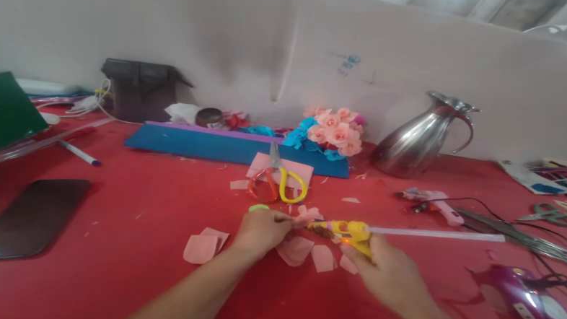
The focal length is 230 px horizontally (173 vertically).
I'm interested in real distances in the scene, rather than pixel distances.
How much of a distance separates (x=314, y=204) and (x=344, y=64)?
0.41 metres

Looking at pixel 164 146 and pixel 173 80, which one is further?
pixel 173 80

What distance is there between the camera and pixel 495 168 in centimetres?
74.5

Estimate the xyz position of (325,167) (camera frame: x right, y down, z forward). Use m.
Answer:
(0.102, 0.026, 0.544)

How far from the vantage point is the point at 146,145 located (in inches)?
19.77

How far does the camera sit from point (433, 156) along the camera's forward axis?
571mm

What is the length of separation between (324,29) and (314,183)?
1.347 feet

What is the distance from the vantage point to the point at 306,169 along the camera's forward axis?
1.690 feet

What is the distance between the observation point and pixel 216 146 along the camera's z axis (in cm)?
53.0

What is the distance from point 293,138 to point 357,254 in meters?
0.37

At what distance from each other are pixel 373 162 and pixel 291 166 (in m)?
0.25

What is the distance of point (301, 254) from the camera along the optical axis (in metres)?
0.34

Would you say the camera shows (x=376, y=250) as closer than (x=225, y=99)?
Yes

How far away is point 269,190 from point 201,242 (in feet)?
0.56

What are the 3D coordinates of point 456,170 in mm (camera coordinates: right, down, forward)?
(523, 44, 677)

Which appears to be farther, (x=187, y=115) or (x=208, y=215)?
(x=187, y=115)

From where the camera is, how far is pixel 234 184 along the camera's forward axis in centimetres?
44.6

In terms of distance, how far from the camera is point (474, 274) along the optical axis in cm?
36.2

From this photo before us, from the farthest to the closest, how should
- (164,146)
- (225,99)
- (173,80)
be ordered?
(225,99)
(173,80)
(164,146)

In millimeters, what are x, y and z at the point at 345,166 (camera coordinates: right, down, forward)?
(154, 23, 558)

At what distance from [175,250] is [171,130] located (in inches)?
14.08

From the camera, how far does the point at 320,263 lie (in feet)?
1.08

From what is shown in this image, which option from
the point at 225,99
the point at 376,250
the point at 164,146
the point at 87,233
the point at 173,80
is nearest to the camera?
the point at 376,250
